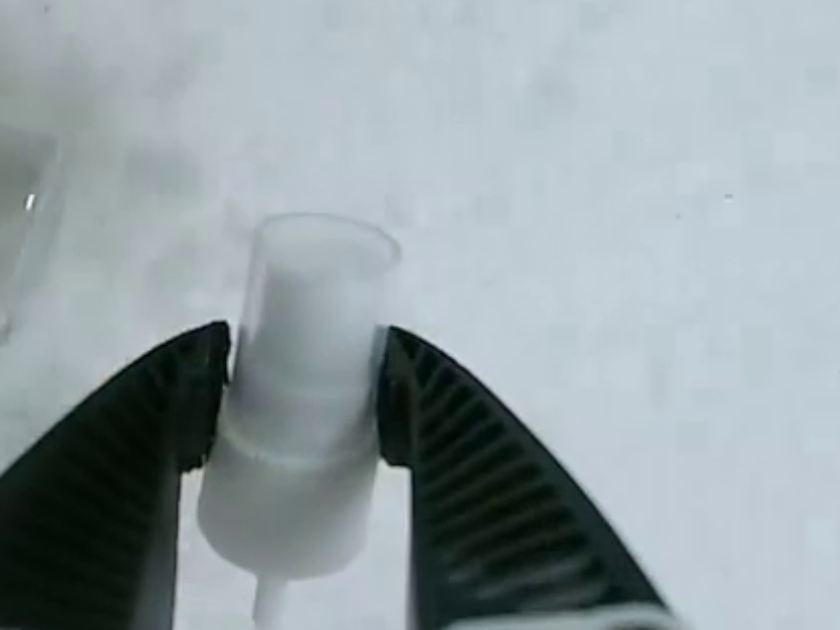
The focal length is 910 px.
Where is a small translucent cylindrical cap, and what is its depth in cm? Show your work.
Position in the image: (294, 456)
Edge pixels: (231, 384), (370, 408)
Apparent size = sqrt((370 - 231)^2 + (408 - 384)^2) = 141 px
True size ≈ 2.1 cm
Depth = focal length * true size / apparent size = 910 * 2.1 / 141 = 13.6 cm
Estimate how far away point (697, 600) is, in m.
0.22
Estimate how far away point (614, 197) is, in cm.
21.1
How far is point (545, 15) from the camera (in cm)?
21.0
